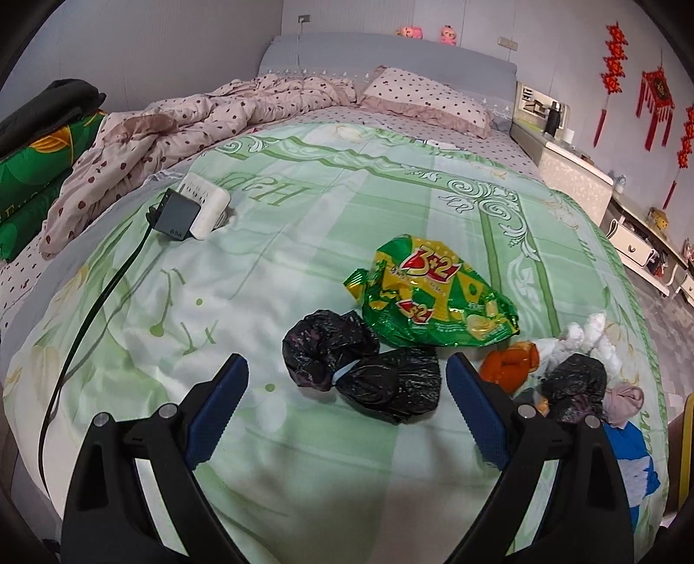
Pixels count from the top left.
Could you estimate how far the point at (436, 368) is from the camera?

about 19.8 cm

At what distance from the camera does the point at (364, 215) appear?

about 37.4 cm

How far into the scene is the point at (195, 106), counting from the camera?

about 75.8 cm

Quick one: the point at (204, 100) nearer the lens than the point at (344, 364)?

no

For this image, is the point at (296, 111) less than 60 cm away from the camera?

no

